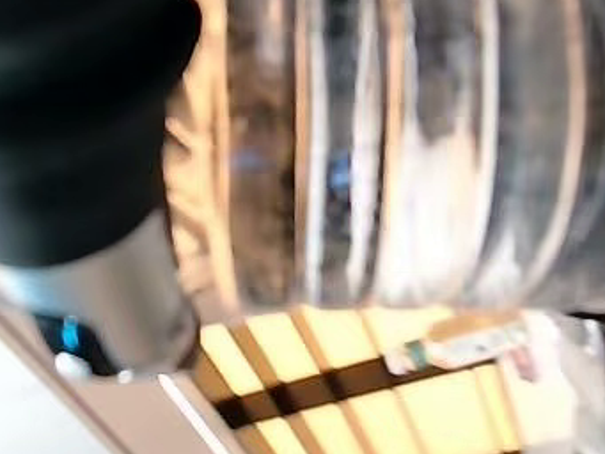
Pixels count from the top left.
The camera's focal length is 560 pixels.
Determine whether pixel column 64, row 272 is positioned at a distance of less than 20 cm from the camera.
yes
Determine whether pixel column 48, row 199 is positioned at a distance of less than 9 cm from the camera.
yes
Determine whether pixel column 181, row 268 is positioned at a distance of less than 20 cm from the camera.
yes
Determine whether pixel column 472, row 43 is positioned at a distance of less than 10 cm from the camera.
yes
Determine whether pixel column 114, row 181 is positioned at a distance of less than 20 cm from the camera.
yes
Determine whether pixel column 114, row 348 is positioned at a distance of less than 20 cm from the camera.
yes
